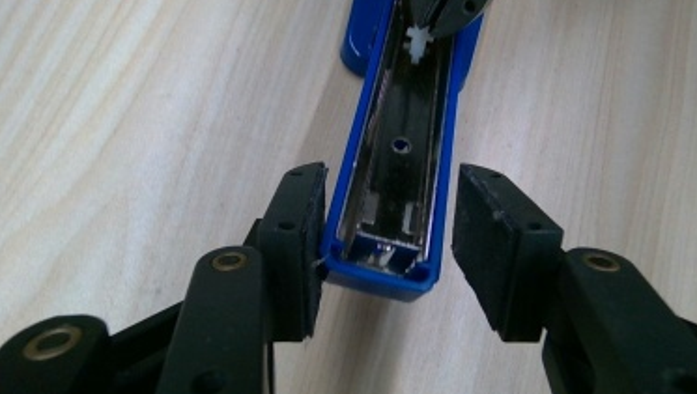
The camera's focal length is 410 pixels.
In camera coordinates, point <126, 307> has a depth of 0.132 m.
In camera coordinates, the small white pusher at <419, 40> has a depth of 0.101 m.
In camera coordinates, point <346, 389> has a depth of 0.130 m.
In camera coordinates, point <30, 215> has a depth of 0.137 m.
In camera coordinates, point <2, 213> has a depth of 0.136 m.
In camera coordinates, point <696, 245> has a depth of 0.149 m.
